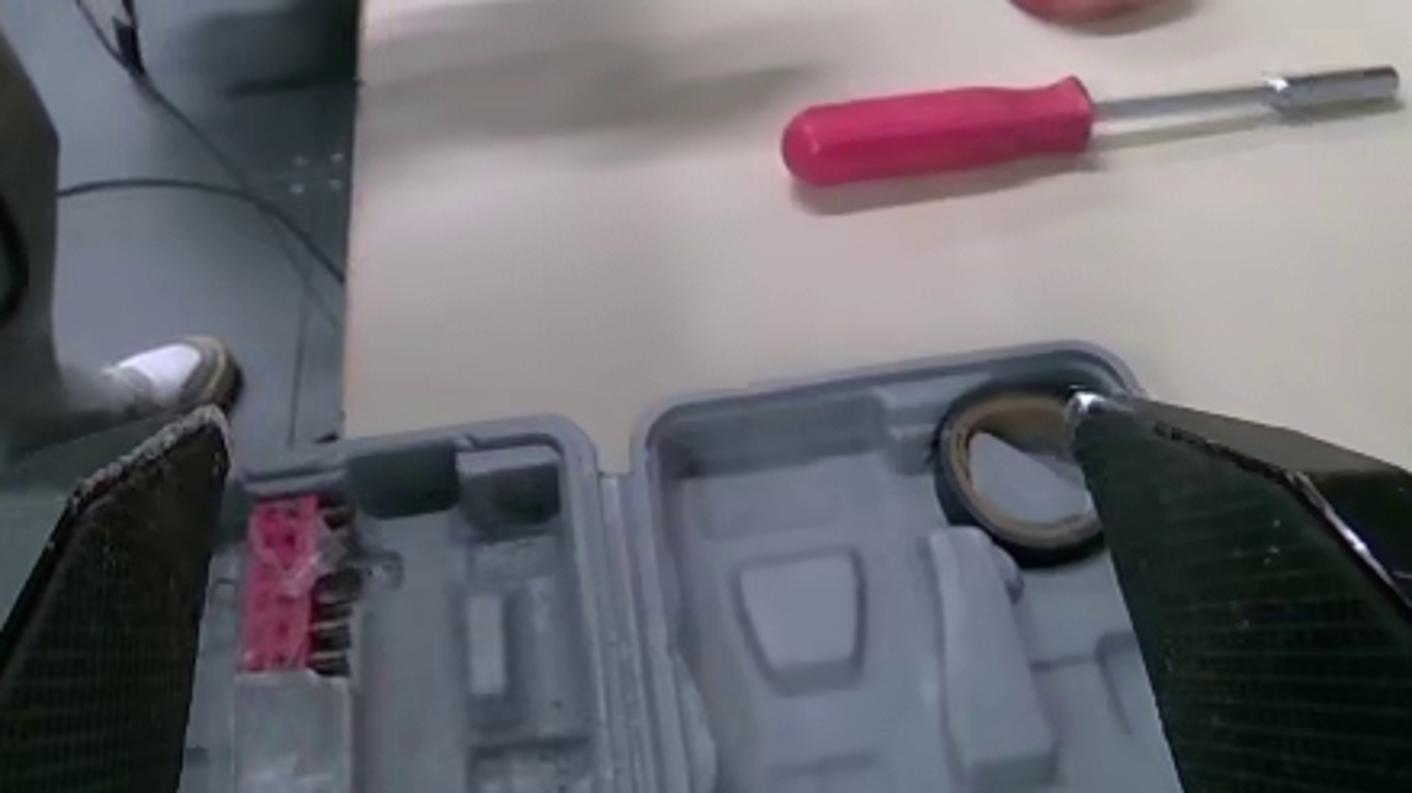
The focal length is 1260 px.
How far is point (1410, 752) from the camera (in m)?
0.064
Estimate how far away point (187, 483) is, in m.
0.093
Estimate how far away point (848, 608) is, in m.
0.279
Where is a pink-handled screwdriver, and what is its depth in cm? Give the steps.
Pixel: (980, 126)
Edges: (783, 150), (1396, 82)
Apparent span = sqrt((1396 - 783)**2 + (150 - 82)**2) = 617 px
Actual span ~ 17.5 cm
Distance = focal length * actual span / apparent span = 1260 * 17.5 / 617 = 35.7 cm
